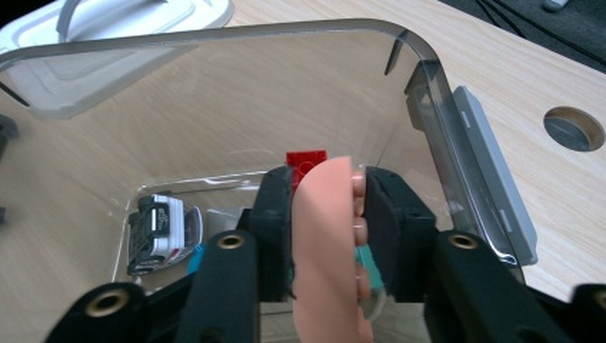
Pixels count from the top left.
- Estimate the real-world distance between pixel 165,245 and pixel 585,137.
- Roughly 371 millimetres.
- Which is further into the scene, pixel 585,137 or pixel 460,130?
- Looks like pixel 585,137.
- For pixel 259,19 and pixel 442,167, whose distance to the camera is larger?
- pixel 259,19
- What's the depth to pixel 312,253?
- It's 90 millimetres away.
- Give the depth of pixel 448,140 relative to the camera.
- About 128 millimetres from the camera.
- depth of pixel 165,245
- It's 190 millimetres away.
